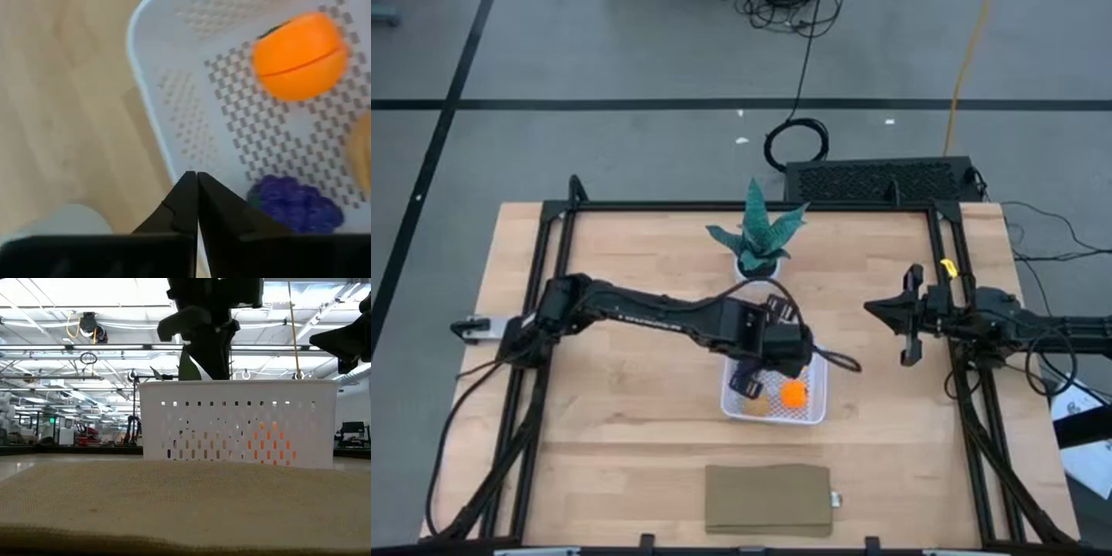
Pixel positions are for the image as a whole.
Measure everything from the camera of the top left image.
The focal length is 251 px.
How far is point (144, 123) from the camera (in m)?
0.228
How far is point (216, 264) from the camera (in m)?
0.077
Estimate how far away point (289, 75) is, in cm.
14.0
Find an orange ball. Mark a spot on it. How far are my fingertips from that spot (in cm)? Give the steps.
Where the fingertips would meet: pixel (198, 185), depth ≈ 11.0 cm
Orange ball: pixel (300, 55), depth ≈ 13.4 cm
Forward = object depth - fingertip depth = 13.4 - 11.0 = 2.4 cm
Right of the fingertips ≈ 5.8 cm
Down from the fingertips ≈ -6.5 cm
Distance = √(forward² + right² + down²) = √(2.4² + 5.8² + (-6.5)²) = 9.0 cm
